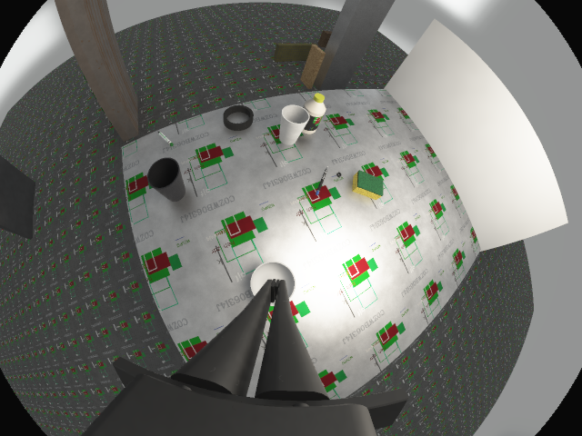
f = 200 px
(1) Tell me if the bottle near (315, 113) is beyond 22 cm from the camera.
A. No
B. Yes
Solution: B
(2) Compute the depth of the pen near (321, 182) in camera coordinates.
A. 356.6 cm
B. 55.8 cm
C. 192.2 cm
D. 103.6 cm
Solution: B
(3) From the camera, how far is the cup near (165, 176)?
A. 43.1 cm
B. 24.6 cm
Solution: A
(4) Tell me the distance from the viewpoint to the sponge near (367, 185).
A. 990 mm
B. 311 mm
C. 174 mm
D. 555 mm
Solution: D
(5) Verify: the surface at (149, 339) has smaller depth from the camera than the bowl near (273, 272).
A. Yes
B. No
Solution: B
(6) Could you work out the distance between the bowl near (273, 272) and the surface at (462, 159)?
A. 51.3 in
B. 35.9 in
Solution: B
